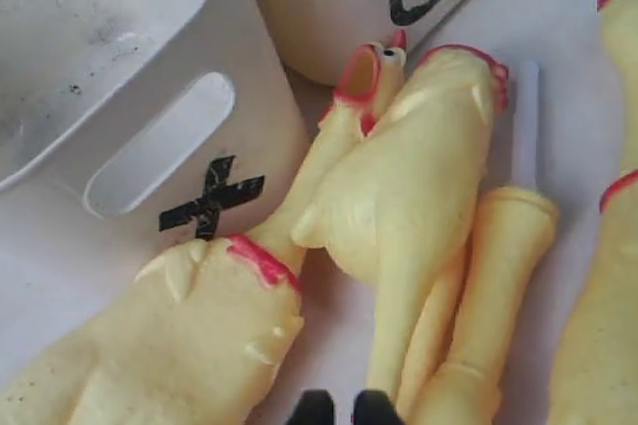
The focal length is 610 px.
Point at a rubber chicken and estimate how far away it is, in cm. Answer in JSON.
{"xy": [139, 397], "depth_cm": 25.3}
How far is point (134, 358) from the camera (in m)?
0.26
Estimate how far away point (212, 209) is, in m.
0.31
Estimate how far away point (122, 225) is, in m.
0.27
